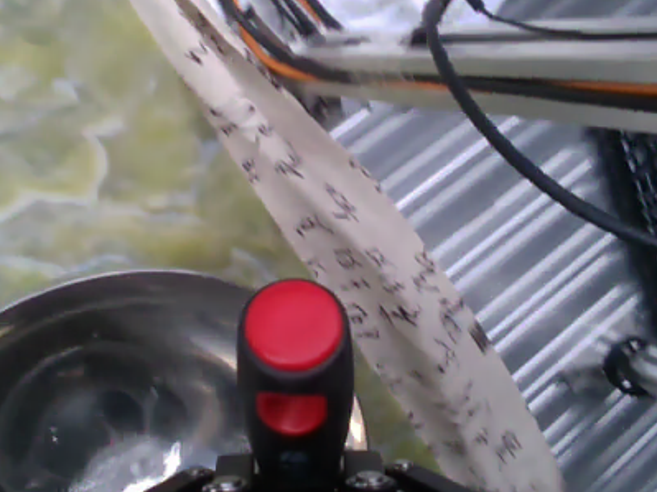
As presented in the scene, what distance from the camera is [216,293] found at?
0.396 m

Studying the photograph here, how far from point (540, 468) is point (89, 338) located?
1.663 ft

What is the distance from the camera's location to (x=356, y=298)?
57.8 cm

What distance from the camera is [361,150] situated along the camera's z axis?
1.830 feet

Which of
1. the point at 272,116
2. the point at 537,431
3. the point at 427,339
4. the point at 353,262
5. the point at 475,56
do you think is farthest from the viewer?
the point at 537,431

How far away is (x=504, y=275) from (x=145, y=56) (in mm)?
370

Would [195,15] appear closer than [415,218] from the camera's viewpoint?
Yes

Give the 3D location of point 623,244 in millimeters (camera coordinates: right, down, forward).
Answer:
(288, -1, 736)

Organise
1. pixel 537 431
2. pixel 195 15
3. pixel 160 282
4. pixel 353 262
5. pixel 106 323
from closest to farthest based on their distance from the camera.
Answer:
pixel 160 282 < pixel 106 323 < pixel 195 15 < pixel 353 262 < pixel 537 431

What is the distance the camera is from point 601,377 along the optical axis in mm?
772

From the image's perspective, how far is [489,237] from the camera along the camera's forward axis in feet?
2.119

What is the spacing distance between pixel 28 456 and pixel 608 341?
1.835 ft

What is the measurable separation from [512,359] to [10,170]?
47.0 centimetres

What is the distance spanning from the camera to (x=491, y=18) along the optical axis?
325 mm

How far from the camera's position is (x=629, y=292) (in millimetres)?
753

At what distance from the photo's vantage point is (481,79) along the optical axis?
1.015 feet

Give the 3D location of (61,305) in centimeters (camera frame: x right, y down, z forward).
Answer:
(-13.4, 3.0, 37.1)

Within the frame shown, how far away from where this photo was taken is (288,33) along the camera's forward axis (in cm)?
46.9

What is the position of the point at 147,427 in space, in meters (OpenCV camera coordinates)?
(-0.119, 0.119, 0.484)

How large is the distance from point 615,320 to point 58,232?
549 mm

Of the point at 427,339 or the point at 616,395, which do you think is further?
the point at 616,395

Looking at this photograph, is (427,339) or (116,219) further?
(427,339)

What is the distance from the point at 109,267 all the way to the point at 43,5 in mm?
162
